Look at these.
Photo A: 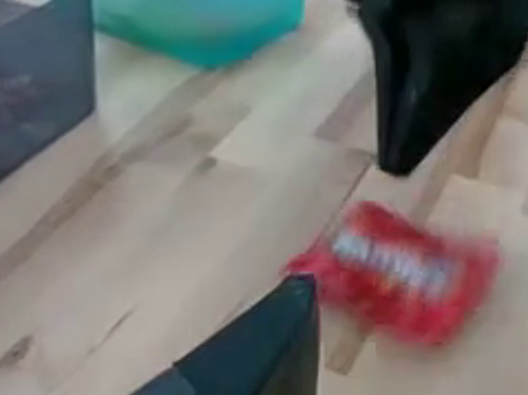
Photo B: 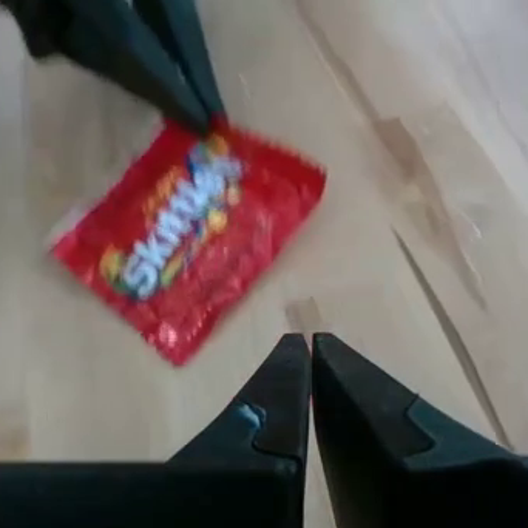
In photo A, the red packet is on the right.
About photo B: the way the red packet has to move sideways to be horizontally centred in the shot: right.
